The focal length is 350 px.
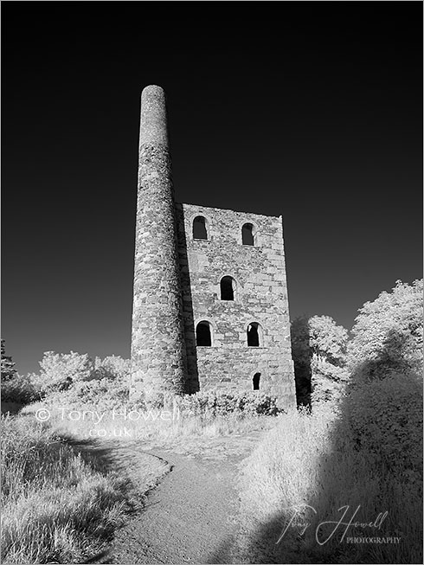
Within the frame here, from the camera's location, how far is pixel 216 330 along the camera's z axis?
651 inches

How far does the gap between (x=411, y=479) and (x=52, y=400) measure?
61.1 feet

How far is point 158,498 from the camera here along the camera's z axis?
5.62 metres

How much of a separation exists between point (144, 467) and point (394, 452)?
4741 millimetres

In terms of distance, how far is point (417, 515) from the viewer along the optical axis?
13.4 ft

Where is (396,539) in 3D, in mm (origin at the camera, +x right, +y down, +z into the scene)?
(2059, 2865, 3859)

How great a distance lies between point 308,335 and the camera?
21375 mm

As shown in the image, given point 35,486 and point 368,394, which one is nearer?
point 35,486

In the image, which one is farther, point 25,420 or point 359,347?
point 359,347

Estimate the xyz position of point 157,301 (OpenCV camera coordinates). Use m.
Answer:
(-2.31, 0.81, 14.77)

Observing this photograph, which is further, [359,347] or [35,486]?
[359,347]

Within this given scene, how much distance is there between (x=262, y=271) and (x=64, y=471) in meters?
14.0

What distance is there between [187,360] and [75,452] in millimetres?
7682

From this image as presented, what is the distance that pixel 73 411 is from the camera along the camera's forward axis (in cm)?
1466

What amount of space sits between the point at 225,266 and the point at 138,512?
13300 mm

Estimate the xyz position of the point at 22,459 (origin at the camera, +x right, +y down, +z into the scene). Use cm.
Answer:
(-327, 304, 595)

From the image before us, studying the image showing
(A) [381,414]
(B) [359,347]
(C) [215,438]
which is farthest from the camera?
(B) [359,347]

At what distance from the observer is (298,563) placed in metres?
3.77

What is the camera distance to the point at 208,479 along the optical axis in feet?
21.6

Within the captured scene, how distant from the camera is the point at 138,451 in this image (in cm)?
871

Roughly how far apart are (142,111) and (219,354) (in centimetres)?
1298

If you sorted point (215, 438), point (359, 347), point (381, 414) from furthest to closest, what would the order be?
1. point (359, 347)
2. point (215, 438)
3. point (381, 414)

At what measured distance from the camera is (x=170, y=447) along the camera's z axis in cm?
909
